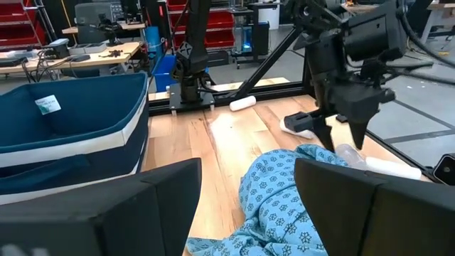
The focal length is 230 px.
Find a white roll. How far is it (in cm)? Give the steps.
Pixel: (245, 102)
Endpoints: (229, 107), (255, 99)
Span in pixels = sqrt((255 - 229)^2 + (107 - 99)^2) = 27 px
Actual span ≈ 8.1 cm
Distance from the camera = focal length * actual span / span in pixels = 230 * 8.1 / 27 = 69.0 cm
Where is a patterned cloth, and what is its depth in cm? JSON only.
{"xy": [277, 233], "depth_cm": 23.0}
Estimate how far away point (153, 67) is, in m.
2.163
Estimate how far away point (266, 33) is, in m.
3.499
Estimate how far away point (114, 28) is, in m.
2.093
